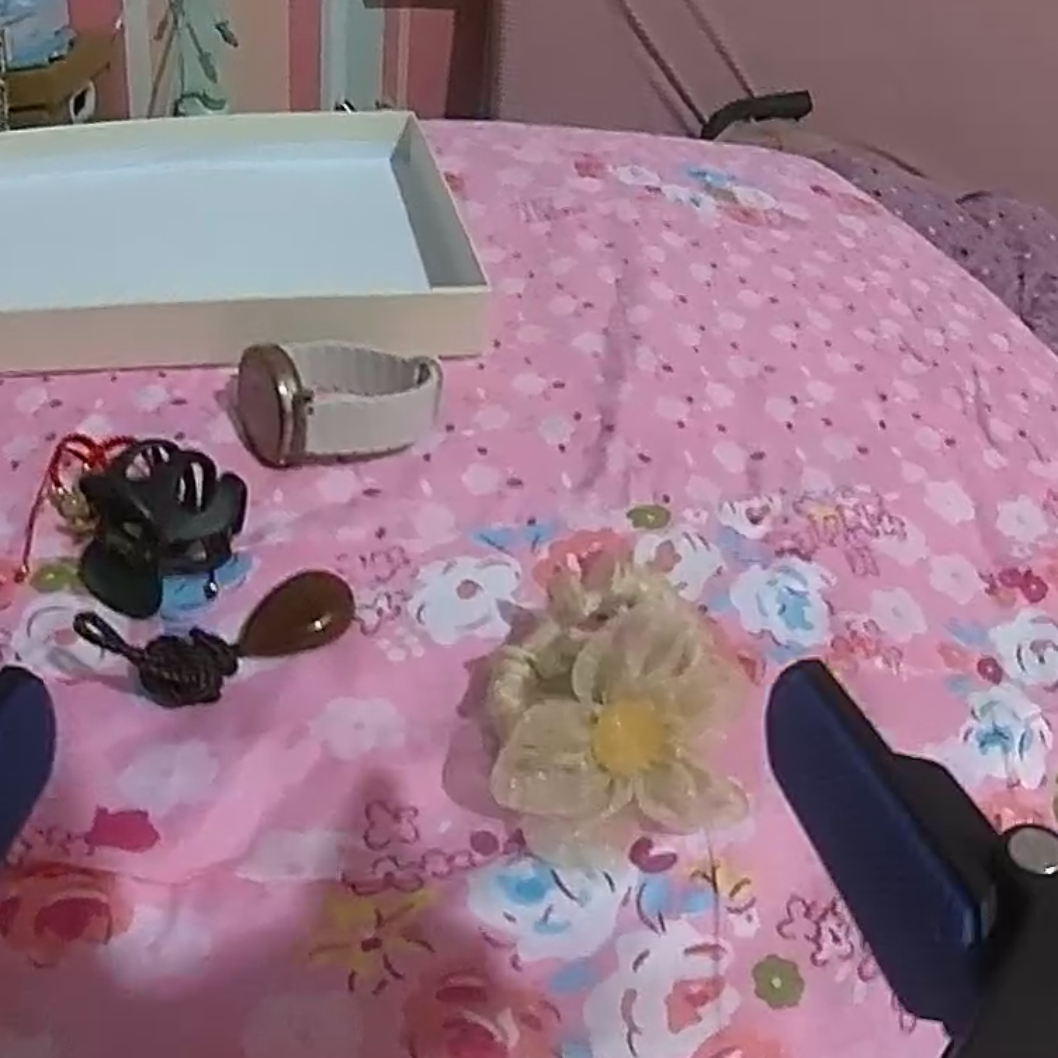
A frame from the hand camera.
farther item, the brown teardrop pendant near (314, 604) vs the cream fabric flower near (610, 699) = The brown teardrop pendant.
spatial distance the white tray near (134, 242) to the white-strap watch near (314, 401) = 21.2 centimetres.
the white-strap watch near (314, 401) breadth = 7.7 centimetres.
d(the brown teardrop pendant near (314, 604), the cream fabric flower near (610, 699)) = 9.4 centimetres.
